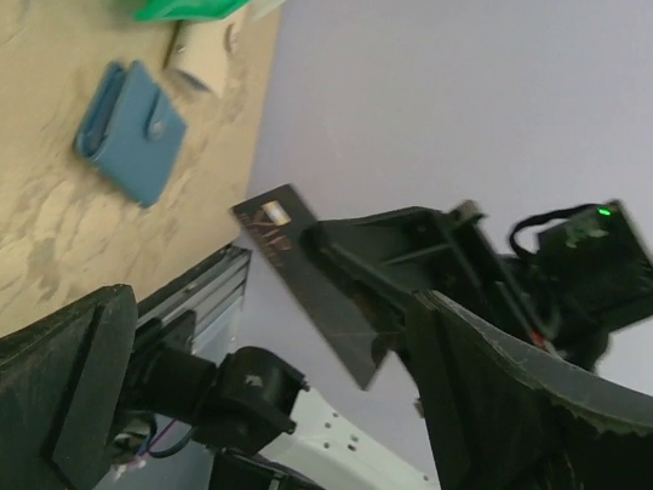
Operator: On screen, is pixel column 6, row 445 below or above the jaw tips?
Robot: below
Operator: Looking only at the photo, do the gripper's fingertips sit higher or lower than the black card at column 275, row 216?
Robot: lower
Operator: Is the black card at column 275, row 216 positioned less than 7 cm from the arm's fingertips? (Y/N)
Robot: N
